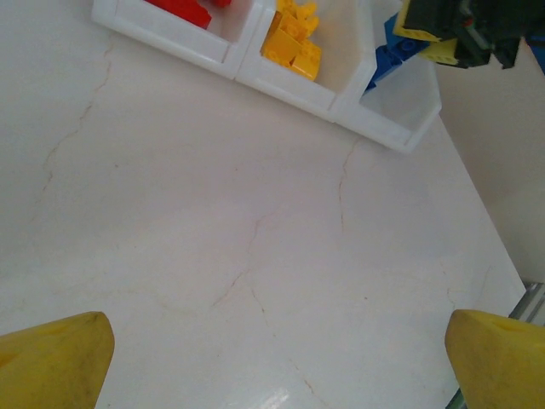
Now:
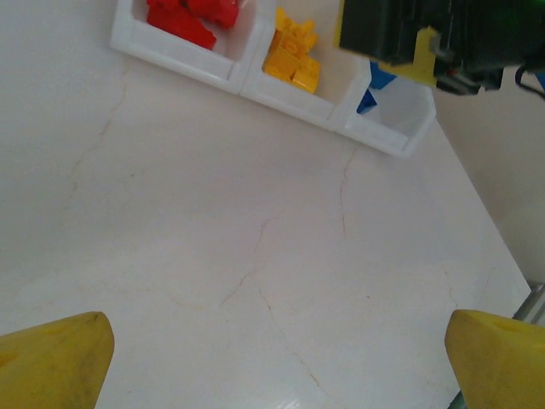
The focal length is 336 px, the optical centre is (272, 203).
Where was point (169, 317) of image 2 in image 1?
[154, 321]
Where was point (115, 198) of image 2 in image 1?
[96, 190]
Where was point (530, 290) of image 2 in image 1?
[525, 290]
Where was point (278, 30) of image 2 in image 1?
[277, 10]
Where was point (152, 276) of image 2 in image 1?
[137, 276]
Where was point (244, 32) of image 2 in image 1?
[242, 11]
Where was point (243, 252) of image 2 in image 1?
[236, 250]
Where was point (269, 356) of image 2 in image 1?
[262, 362]
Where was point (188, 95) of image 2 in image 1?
[179, 78]
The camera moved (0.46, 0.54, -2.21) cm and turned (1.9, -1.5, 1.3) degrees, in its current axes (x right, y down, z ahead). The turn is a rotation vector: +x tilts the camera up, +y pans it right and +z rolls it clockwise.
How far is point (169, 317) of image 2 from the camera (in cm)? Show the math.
Match in image 1: (154, 321)
Lens distortion: small
Without the rotation = (154, 321) rotated by (-1.9, 1.5, -1.3) degrees = (165, 335)
Shift in y = 335 − 317 = 18 px
Pixels from centre = 335 − 203 = 132 px
Depth = (focal length × move down − pixels from centre × move ahead) / shift = (336 × 0.54 − 132 × (-2.21)) / 18 = (181.44 − (-291.72)) / 18 = 473.16 / 18 = 26.3 cm
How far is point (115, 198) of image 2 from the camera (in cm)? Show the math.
Match in image 1: (96, 190)
Lens distortion: small
Without the rotation = (96, 190) rotated by (-1.9, 1.5, -1.3) degrees = (107, 205)
Shift in x = 107 − 115 = -8 px, too small to triangulate
Estimated depth ≈ 26.8 cm
